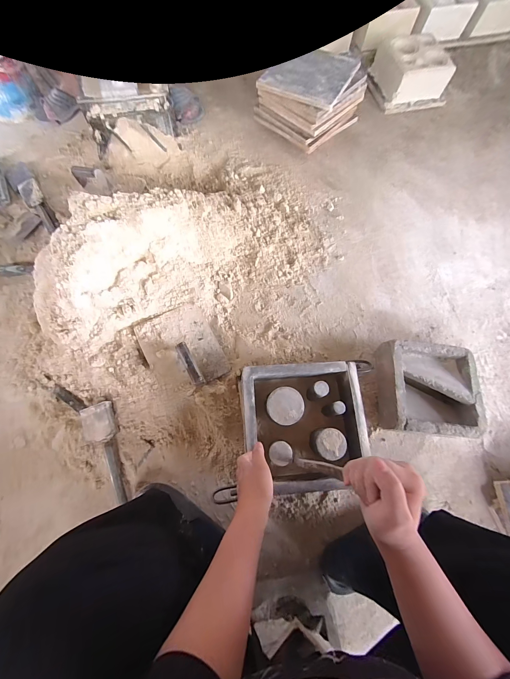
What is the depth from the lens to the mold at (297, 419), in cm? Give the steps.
Edges: (305, 362), (305, 493)
Physical size parallel to the image plane ≈ 27.2 cm
Size in pixels = 493 − 362 = 131 px
Focal length ≈ 270 px
Distance from the camera = focal length × physical size / size in pixels = 270 × 27.2 / 131 = 56.1 cm
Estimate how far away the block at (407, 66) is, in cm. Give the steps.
Edges: (369, 70), (455, 70)
Physical size parallel to the image plane ≈ 29.7 cm
Size in pixels = 455 − 369 = 86 px
Distance from the camera = focal length × physical size / size in pixels = 270 × 29.7 / 86 = 93.2 cm
